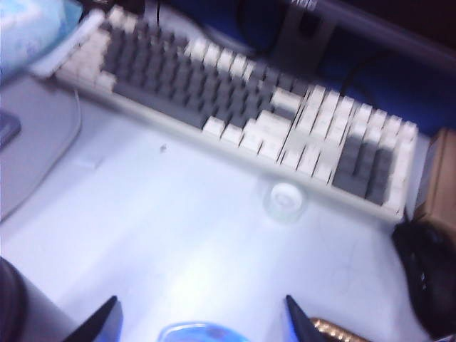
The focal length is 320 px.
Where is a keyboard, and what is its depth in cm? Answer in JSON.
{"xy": [338, 146], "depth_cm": 39.1}
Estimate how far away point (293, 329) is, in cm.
8.5
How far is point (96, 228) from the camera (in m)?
0.33
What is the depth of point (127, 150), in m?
0.38
